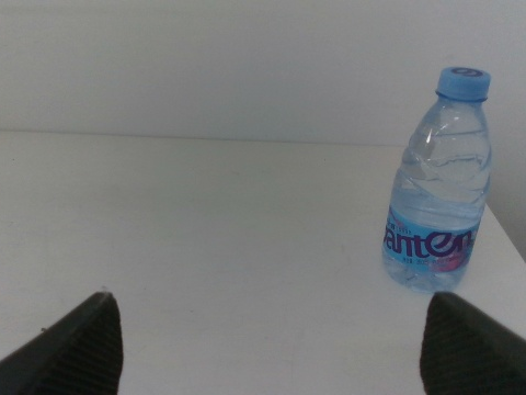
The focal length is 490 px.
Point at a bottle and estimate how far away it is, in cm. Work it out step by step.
Pixel: (442, 177)
Opposite edges: (418, 289), (466, 68)
Span in the image = sqrt((466 - 418)^2 + (289 - 68)^2) = 226 px
Real span ≈ 16.4 cm
Depth = focal length * real span / span in the image = 490 * 16.4 / 226 = 35.6 cm
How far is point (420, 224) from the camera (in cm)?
35.6
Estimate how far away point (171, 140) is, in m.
0.635
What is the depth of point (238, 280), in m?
0.389
